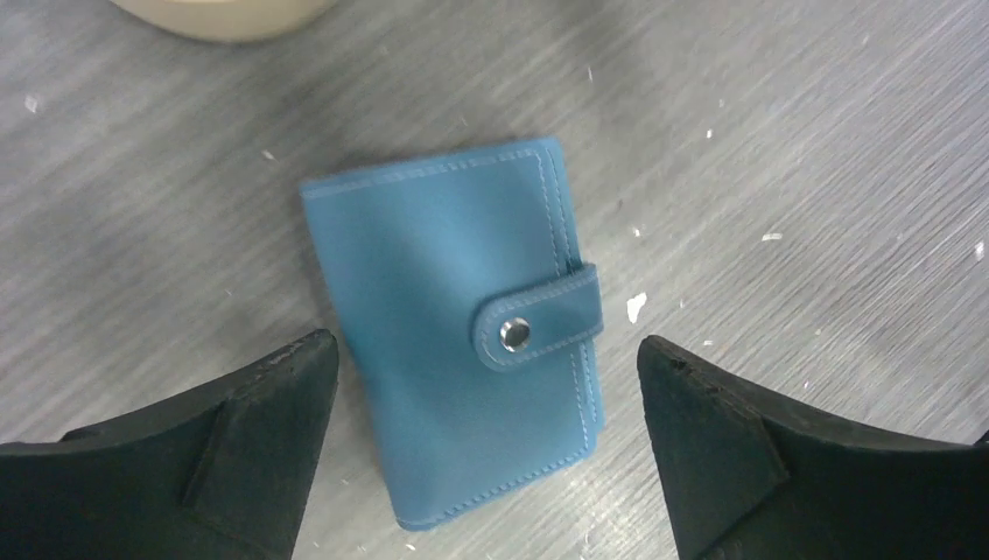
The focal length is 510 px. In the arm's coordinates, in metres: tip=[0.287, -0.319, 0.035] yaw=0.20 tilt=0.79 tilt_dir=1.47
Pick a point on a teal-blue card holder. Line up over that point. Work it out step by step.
Teal-blue card holder: pixel (443, 351)
Going straight down, the gripper lands at: (485, 343)
Offset right in the picture ≈ -0.013 m
Offset up in the picture ≈ 0.001 m
Picture right, in the arm's axes = (cos(yaw), sin(yaw)) = (cos(0.20), sin(0.20)) = (0.980, 0.199)
Picture up, in the arm's axes = (-sin(yaw), cos(yaw)) = (-0.199, 0.980)
Move = offset right · picture right + offset up · picture up = -0.013 · (0.980, 0.199) + 0.001 · (-0.199, 0.980) = (-0.013, -0.002) m
New position = tip + move = (0.287, -0.319) + (-0.013, -0.002) = (0.274, -0.321) m
Length of the move = √((-0.013)² + (-0.002)²) = 0.013 m
Lined up already (within 0.02 m)? 0.013 < 0.02, so yes
